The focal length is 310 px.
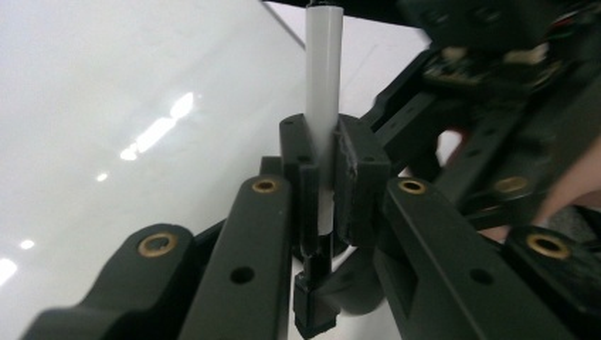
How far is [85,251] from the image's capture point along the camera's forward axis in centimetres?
16.0

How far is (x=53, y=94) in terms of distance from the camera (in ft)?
0.571

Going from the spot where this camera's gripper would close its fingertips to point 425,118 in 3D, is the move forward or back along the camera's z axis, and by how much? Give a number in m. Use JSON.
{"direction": "forward", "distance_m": 0.030}

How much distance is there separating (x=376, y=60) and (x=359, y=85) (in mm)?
57

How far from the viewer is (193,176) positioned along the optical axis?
20.0cm

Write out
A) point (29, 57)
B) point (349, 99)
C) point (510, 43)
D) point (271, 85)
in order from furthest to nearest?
point (349, 99)
point (271, 85)
point (29, 57)
point (510, 43)

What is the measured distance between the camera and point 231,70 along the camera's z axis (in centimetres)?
23.7

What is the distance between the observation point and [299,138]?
0.306ft

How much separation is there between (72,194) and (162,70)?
97 mm

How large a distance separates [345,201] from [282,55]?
212mm

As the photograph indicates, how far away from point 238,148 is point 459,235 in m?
0.181

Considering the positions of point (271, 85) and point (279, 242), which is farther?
point (271, 85)

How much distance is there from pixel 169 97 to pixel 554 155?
0.207 m

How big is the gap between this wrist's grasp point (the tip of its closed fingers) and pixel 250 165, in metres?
0.123

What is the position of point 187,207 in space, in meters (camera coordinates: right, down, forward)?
(-0.071, 0.023, 0.193)

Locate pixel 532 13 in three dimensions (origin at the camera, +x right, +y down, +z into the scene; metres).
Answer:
(0.081, -0.055, 0.107)

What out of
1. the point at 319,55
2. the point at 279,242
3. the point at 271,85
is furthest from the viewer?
the point at 271,85

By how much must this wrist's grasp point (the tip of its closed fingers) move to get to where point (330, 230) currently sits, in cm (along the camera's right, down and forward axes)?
(0.6, 2.6, 0.2)

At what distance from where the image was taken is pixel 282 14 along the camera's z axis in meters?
0.463

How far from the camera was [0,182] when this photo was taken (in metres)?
0.152

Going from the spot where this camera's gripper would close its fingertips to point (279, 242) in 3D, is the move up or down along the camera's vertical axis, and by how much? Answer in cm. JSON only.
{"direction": "down", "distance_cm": 1.9}

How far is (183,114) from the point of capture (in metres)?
0.208

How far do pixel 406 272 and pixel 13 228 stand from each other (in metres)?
0.181

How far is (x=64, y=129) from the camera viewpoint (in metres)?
0.171

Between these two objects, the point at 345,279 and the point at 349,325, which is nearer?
the point at 345,279

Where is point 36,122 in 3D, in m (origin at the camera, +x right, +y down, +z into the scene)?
(-0.144, -0.026, 0.166)

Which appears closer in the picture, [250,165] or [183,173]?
[183,173]
